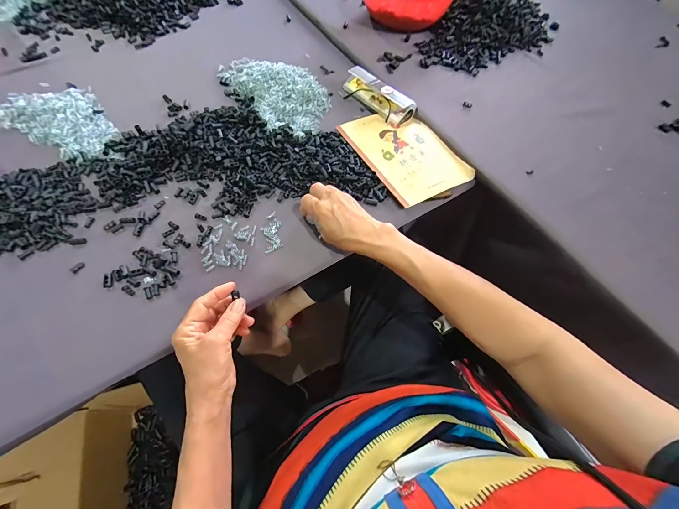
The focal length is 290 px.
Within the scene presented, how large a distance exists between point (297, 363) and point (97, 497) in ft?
1.608

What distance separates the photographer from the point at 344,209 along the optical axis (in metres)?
0.373

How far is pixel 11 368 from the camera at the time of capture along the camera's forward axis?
0.329m

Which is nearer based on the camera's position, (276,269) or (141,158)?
(276,269)

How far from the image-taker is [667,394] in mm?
374

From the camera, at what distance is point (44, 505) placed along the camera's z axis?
531 millimetres

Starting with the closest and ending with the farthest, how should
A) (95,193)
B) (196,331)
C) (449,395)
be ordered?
1. (196,331)
2. (449,395)
3. (95,193)

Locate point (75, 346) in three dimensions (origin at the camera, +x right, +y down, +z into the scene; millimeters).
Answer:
(-318, 111, 352)

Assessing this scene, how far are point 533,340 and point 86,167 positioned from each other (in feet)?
2.183

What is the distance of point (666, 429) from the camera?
211 mm

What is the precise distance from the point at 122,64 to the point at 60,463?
807mm

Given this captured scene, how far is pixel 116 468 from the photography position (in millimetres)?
681

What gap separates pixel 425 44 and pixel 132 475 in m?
1.213

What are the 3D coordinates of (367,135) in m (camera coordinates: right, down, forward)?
(0.050, -0.212, 0.521)

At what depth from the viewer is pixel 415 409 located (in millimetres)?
333

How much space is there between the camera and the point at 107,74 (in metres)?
0.596

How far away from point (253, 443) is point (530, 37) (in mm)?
980

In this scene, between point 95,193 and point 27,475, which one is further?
point 27,475

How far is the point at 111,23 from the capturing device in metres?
0.666

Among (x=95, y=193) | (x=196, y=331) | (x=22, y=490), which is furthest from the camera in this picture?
(x=22, y=490)

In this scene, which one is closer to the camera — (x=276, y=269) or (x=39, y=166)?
(x=276, y=269)

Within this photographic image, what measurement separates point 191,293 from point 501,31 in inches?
32.98

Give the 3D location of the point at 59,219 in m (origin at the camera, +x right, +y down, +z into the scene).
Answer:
(-0.406, -0.051, 0.424)
